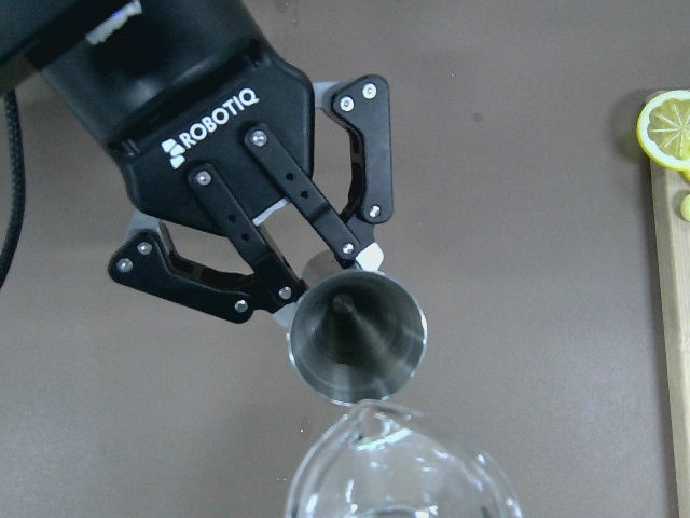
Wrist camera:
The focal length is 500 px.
Depth reading at the spot at pixel 530,488, in cm? Answer: 36.8 cm.
How far back from the spot at pixel 368,150 is the spot at pixel 17,435 along the optical axis, in cm? Answer: 16.5 cm.
How far off is the spot at pixel 368,150 from the spot at pixel 198,425, in cm? Answer: 26.3 cm.
What depth does the camera see the spot at pixel 96,351 at, in cm? Answer: 36.5 cm.
Taking depth into account, what's the distance between the spot at pixel 530,488 and the spot at pixel 215,40, in cm? Answer: 36.4 cm.
Give me the direct distance from the spot at pixel 96,351 to the spot at pixel 456,248. (in cm) Answer: 27.6 cm.
Depth of the spot at pixel 215,40 from the viewer, in cm? Answer: 15.9 cm.
Estimate the camera's range to the spot at pixel 198,425. (in cm) Answer: 36.5 cm.
